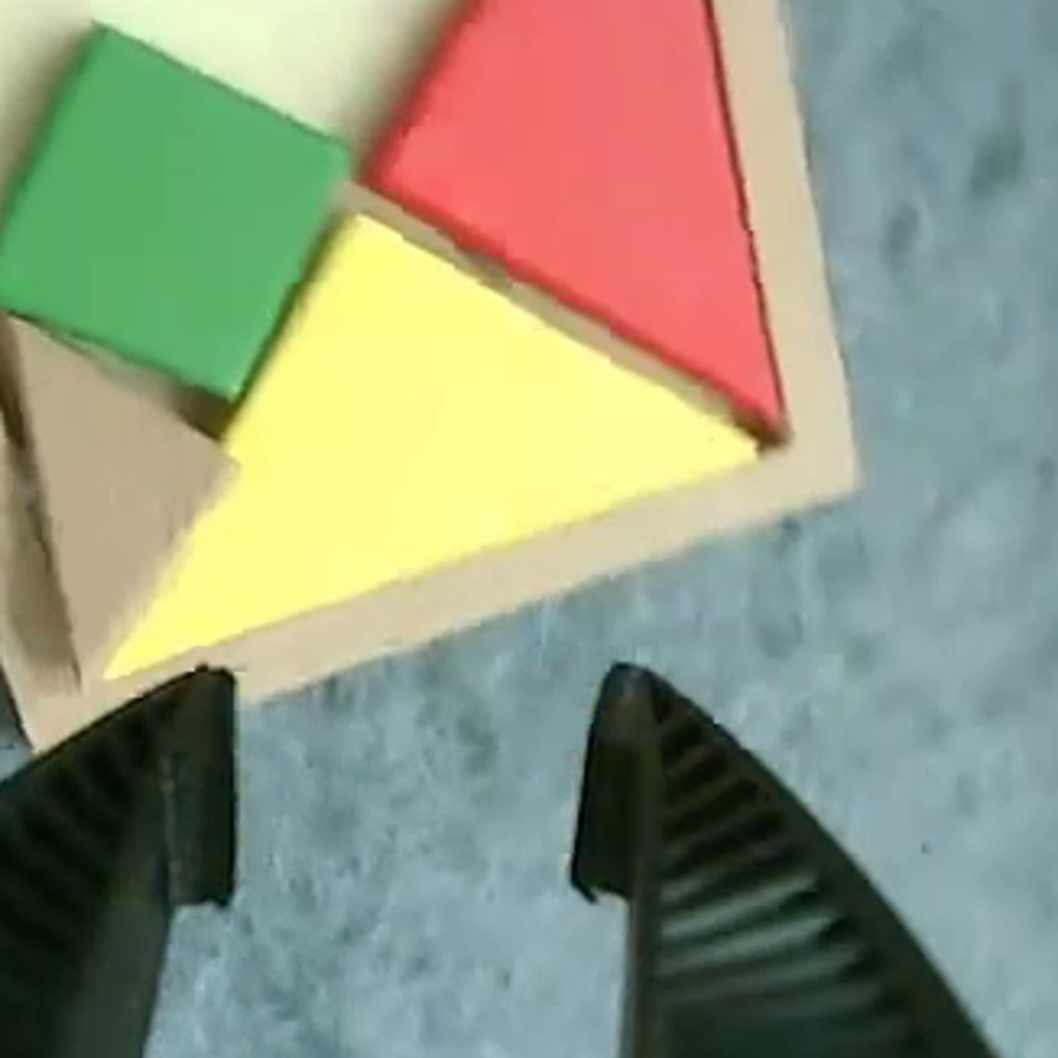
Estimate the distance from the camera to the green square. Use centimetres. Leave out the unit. 17.2
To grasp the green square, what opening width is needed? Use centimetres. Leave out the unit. 3.4
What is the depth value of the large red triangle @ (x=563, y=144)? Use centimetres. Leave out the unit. 18.4
